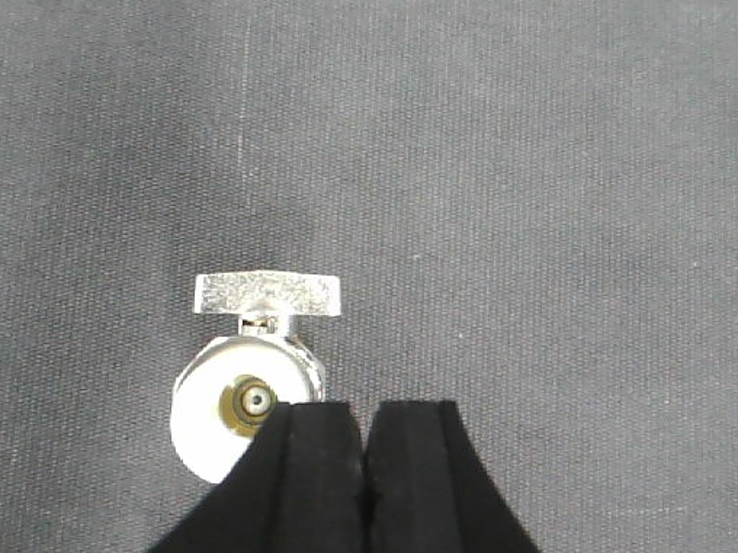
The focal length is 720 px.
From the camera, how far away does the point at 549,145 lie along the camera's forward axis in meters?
0.289

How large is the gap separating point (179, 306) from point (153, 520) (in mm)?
80

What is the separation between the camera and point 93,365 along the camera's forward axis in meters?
0.276

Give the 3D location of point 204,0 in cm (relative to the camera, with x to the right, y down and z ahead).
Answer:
(-6.6, -11.1, 28.4)

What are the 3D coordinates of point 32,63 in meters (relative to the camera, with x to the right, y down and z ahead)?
(-0.133, -0.084, 0.279)

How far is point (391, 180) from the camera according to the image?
0.286 m

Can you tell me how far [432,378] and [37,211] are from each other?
16.7 centimetres

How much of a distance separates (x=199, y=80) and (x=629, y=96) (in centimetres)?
17.4

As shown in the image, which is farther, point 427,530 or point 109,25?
point 109,25

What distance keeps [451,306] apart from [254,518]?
0.210 metres

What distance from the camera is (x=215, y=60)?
0.284m

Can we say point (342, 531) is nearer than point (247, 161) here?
Yes

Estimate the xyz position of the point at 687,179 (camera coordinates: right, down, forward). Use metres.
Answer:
(0.128, -0.039, 0.292)

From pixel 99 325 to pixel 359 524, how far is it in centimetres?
22.3

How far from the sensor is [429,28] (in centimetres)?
29.0

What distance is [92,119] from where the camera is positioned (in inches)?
11.01

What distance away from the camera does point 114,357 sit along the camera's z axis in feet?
0.909

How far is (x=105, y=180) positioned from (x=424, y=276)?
13.1 cm

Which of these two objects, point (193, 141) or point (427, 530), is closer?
point (427, 530)

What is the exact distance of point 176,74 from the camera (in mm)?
283

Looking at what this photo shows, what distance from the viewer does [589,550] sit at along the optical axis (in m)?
0.281
